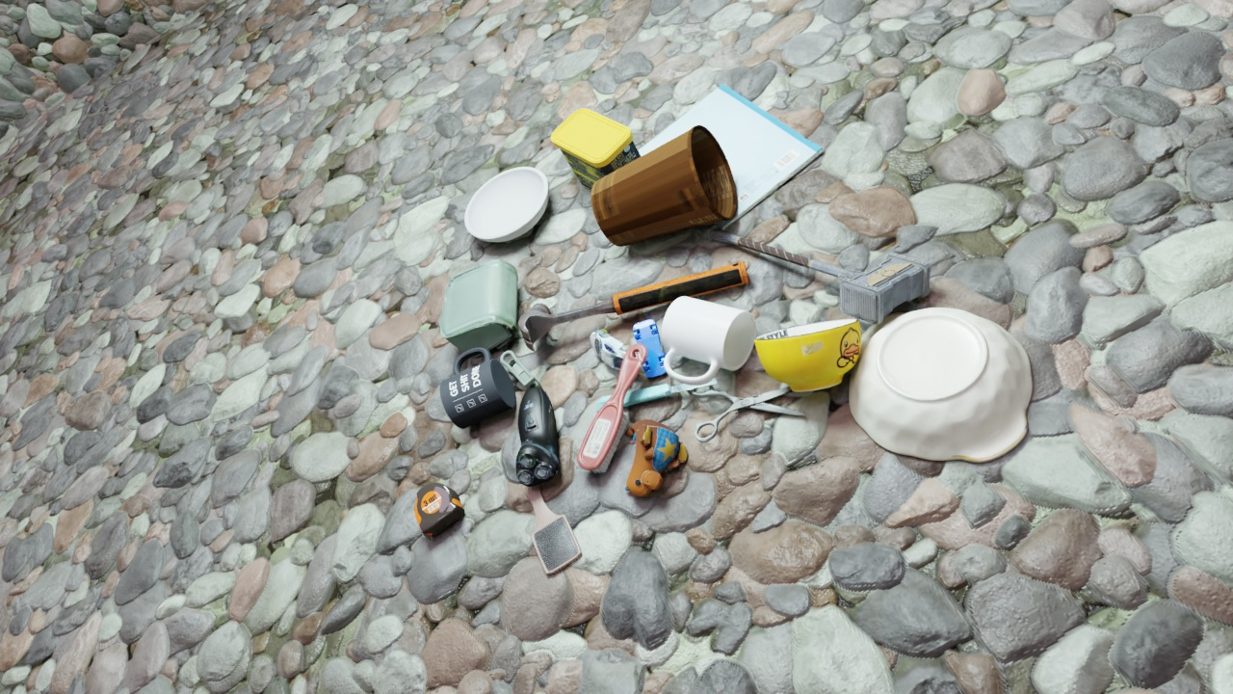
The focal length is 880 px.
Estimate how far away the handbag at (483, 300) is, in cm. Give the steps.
Edges: (490, 260), (490, 349)
Actual span across the line of sight ≈ 12.9 cm
Span in the image = 349 − 260 = 89 px
Depth = focal length × actual span / span in the image = 880 × 12.9 / 89 = 127.6 cm
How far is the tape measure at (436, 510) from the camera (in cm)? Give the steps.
Edges: (435, 482), (435, 536)
Actual span across the line of sight ≈ 6.9 cm
Span in the image = 536 − 482 = 54 px
Depth = focal length × actual span / span in the image = 880 × 6.9 / 54 = 112.4 cm
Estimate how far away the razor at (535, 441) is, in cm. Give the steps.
Edges: (537, 383), (537, 485)
Actual span across the line of sight ≈ 12.8 cm
Span in the image = 485 − 383 = 102 px
Depth = focal length × actual span / span in the image = 880 × 12.8 / 102 = 110.4 cm
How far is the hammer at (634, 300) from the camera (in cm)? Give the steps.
Edges: (520, 331), (744, 264)
Actual span across the line of sight ≈ 30.8 cm
Span in the image = √((744 − 520)² + (331 − 264)²) = 234 px
Depth = focal length × actual span / span in the image = 880 × 30.8 / 234 = 115.8 cm
